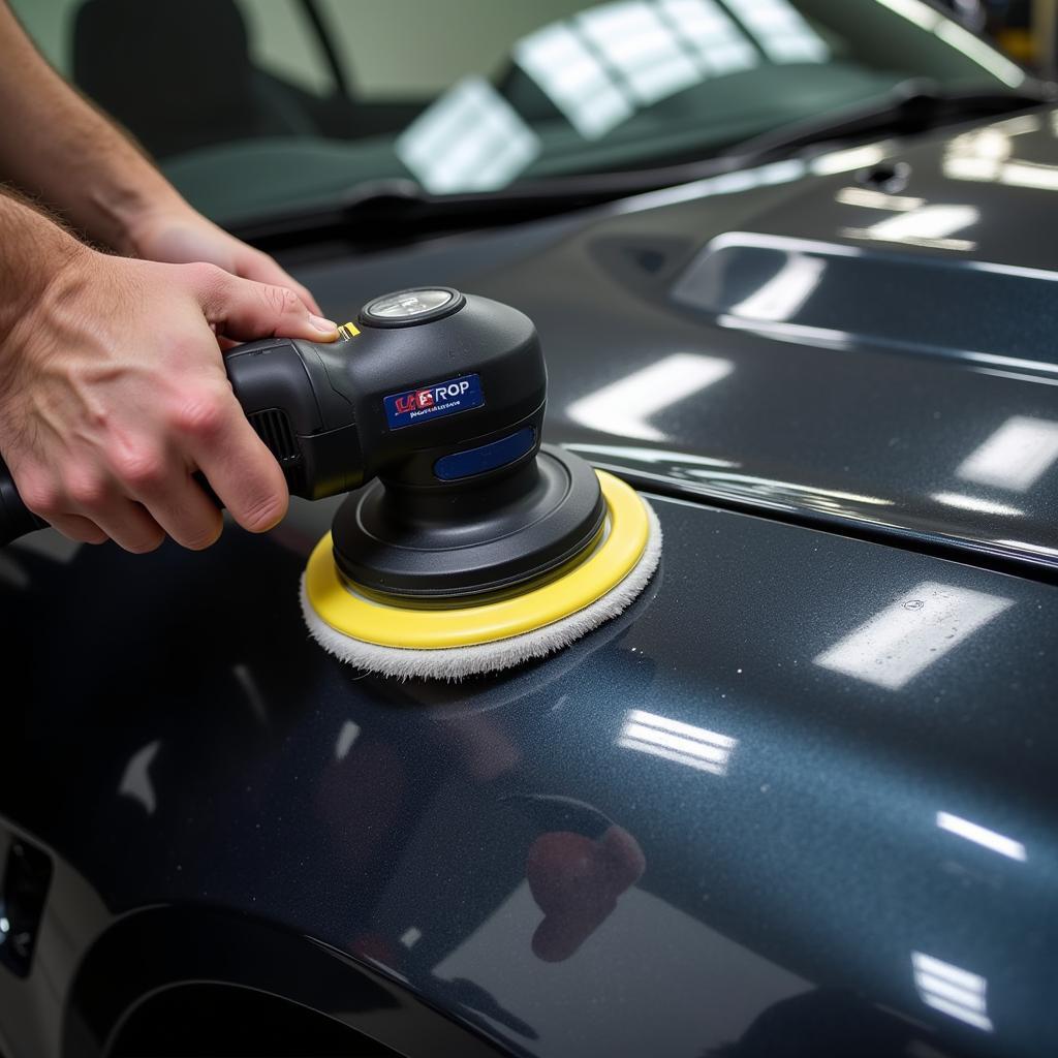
Operator: For the black polisher housing, is its width over 10 centimetres?
Robot: yes
Operator: What's the span of the yellow backing plate along its longest direction in centimeters? Roughly is fine. Number only.
Robot: 14
Operator: What size is the wool polishing pad along its longest edge in centimeters? Roughly is fine. Number only.
Robot: 15
Operator: Along its longest axis, how long is the windshield wiper @ (600, 187) in centimeters? Roughly is fine. Number only.
Robot: 55
Operator: Which one is closer to the lens, the wool polishing pad or the windshield wiper @ (600, 187), in this image?
Robot: wool polishing pad
